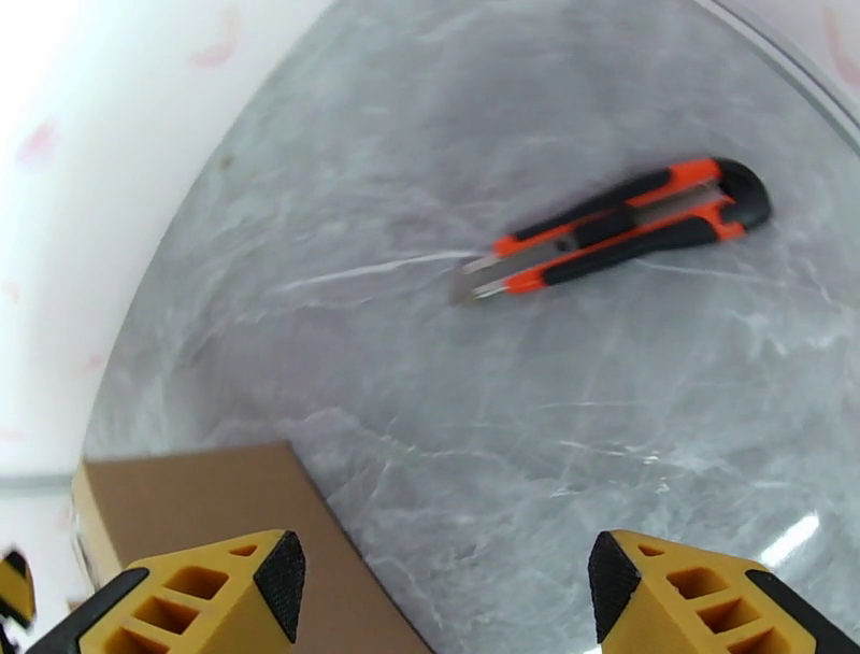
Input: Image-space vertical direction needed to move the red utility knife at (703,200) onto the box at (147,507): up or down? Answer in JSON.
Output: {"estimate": "down"}
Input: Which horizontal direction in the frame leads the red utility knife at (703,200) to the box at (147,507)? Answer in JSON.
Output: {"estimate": "left"}
